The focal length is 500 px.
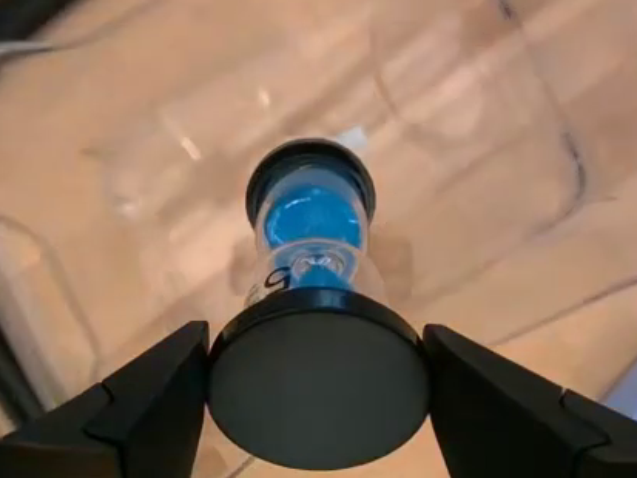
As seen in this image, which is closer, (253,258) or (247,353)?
(247,353)

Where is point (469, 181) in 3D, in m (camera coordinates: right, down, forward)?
(0.076, -0.029, 0.264)

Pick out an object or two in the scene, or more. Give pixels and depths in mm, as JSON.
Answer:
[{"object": "blue-sand hourglass", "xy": [312, 276], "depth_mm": 106}]

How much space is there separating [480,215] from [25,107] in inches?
9.82

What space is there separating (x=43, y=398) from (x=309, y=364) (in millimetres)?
236

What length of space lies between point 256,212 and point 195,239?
0.359 feet

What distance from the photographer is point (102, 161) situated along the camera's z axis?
0.26 metres

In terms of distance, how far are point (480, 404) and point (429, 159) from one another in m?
0.20

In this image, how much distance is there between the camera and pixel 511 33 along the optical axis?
26.2cm

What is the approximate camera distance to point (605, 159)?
26.5 cm

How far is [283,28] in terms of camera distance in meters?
0.26

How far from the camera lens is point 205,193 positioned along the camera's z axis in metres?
0.26

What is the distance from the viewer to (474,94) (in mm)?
263

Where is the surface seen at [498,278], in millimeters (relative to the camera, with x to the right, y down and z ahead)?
(92, 21, 266)

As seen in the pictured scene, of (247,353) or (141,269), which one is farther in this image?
(141,269)

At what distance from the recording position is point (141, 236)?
0.26m

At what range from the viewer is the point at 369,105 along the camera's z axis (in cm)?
26.2
